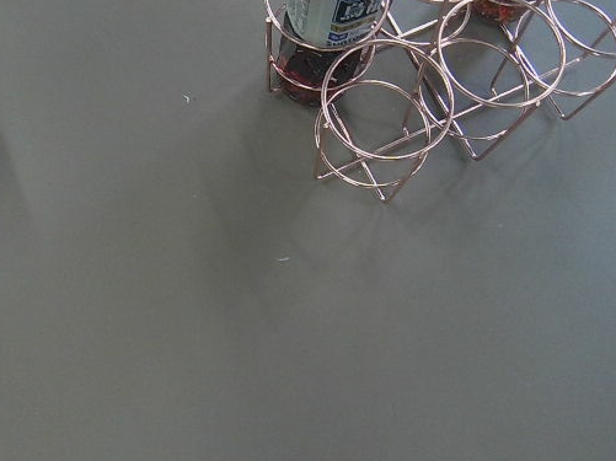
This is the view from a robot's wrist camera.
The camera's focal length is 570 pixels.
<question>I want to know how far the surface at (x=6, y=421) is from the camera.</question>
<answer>approx. 41.9 cm</answer>
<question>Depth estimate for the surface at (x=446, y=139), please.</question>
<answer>approx. 49.6 cm</answer>
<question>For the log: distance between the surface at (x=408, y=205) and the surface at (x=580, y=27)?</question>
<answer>approx. 23.8 cm</answer>
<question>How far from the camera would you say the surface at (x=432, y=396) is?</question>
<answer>approx. 44.6 cm</answer>
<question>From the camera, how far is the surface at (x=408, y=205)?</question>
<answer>approx. 48.0 cm</answer>
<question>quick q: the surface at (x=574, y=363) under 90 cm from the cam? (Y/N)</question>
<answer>Y</answer>
